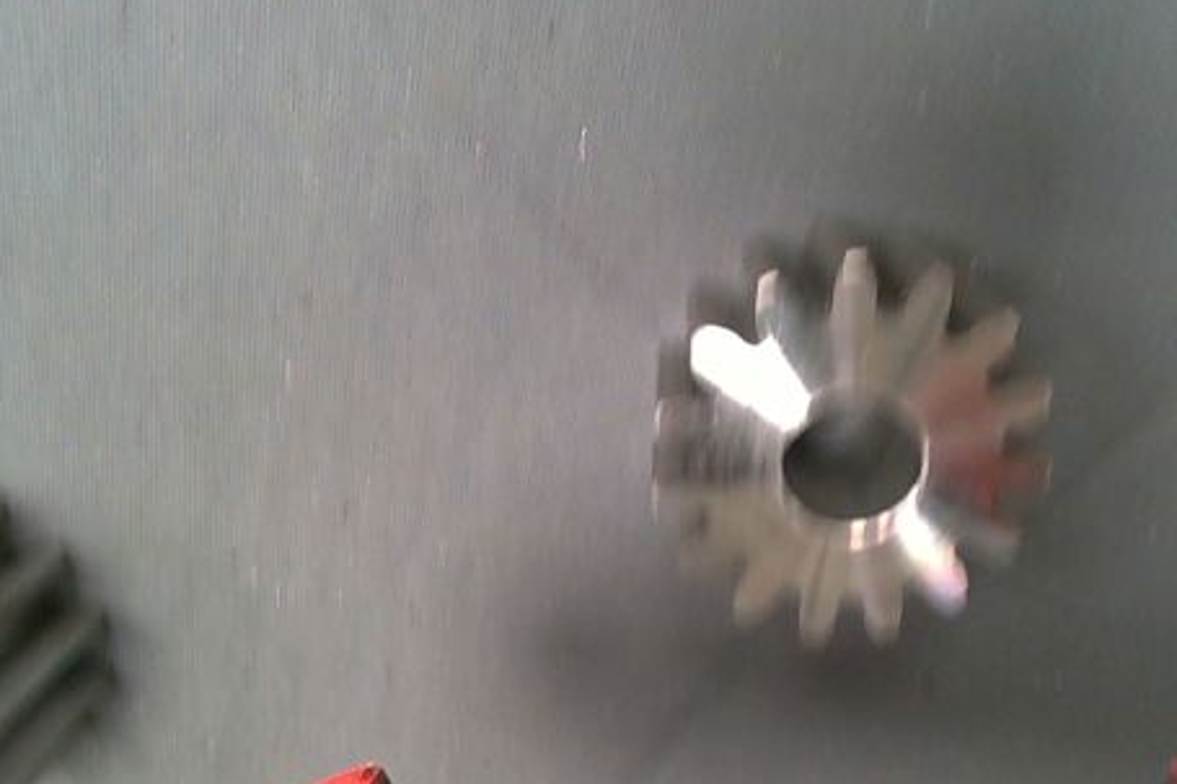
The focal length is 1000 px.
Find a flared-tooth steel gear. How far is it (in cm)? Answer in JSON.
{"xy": [839, 454], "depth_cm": 11.3}
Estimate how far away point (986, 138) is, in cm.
11.7
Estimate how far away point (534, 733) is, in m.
0.152
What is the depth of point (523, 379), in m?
0.128
